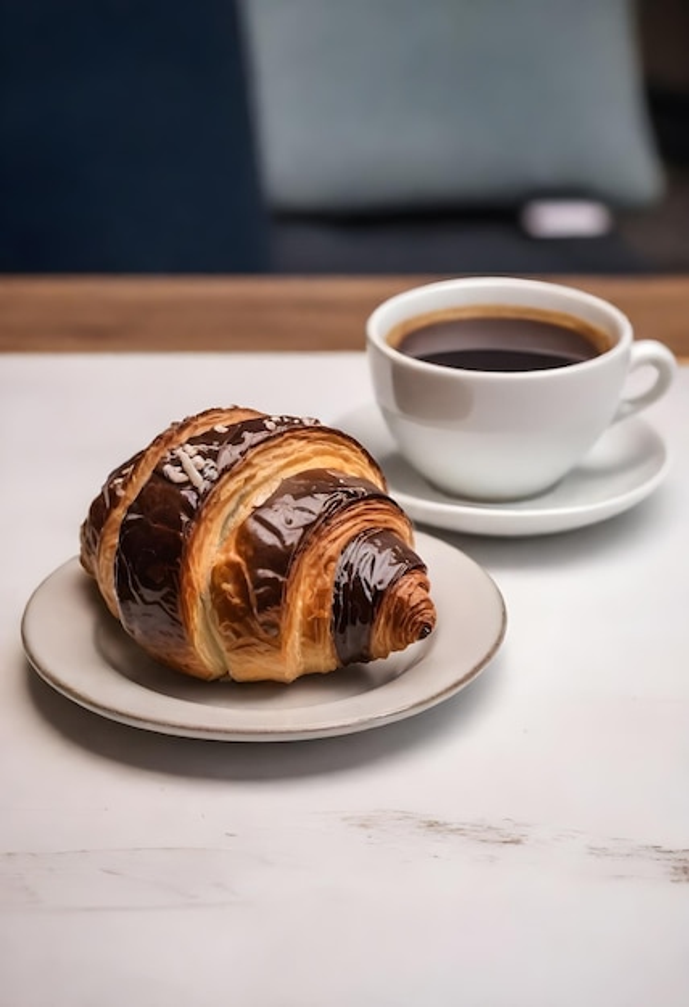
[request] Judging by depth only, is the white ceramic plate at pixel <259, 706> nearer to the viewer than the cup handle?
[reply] Yep
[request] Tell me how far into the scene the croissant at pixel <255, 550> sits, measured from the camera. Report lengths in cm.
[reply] Around 75.8cm.
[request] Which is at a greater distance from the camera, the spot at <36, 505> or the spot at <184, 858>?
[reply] I think the spot at <36, 505>.
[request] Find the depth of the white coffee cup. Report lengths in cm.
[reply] Depth: 88.0cm.
